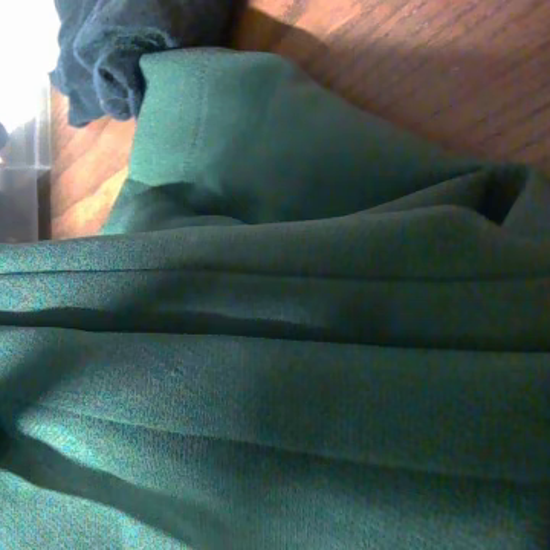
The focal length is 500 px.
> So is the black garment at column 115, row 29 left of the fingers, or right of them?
left
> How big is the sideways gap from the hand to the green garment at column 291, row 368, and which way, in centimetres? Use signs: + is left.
-0.9
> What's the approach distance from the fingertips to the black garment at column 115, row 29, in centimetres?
8.8
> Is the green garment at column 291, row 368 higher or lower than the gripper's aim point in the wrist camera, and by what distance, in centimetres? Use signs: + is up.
3.2
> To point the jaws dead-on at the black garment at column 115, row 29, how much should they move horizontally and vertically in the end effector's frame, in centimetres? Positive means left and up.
3.3, 7.6
